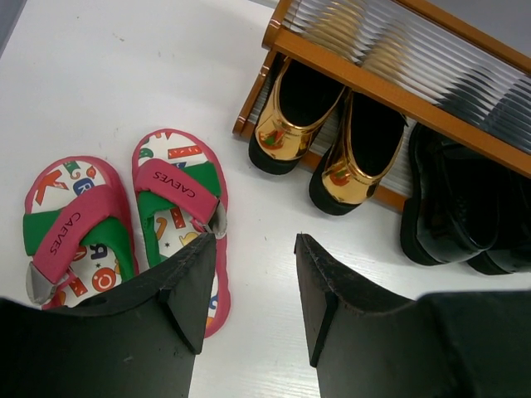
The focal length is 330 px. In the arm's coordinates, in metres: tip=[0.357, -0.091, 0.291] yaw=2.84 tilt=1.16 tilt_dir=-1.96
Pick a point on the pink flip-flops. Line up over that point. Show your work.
Pink flip-flops: pixel (178, 186)
Spot straight below the gripper: (218, 272)
Error right in the picture ≈ -0.050 m
Error up in the picture ≈ 0.083 m
Picture right, in the arm's axes = (cos(yaw), sin(yaw)) = (cos(2.84), sin(2.84)) = (-0.955, 0.297)
Picture up, in the arm's axes = (-sin(yaw), cos(yaw)) = (-0.297, -0.955)
Move = error right * picture right + error up * picture up = -0.050 * (-0.955, 0.297) + 0.083 * (-0.297, -0.955) = (0.023, -0.094) m
Target = tip + move = (0.357, -0.091) + (0.023, -0.094) = (0.380, -0.185) m
Length of the move = sqrt(0.023^2 + (-0.094)^2) = 0.097 m
Already lined up (within 0.02 m)? 0.097 >= 0.02, so no
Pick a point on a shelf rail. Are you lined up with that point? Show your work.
Shelf rail: pixel (373, 83)
Spot straight below the gripper: (218, 272)
Error right in the picture ≈ 0.139 m
Error up in the picture ≈ 0.179 m
Picture right, in the arm's axes = (cos(yaw), sin(yaw)) = (cos(2.84), sin(2.84)) = (-0.955, 0.297)
Picture up, in the arm's axes = (-sin(yaw), cos(yaw)) = (-0.297, -0.955)
Move = error right * picture right + error up * picture up = 0.139 * (-0.955, 0.297) + 0.179 * (-0.297, -0.955) = (-0.186, -0.130) m
Target = tip + move = (0.357, -0.091) + (-0.186, -0.130) = (0.171, -0.221) m
Length of the move = sqrt((-0.186)^2 + (-0.130)^2) = 0.227 m
Lined up (within 0.02 m)? 0.227 >= 0.02, so no
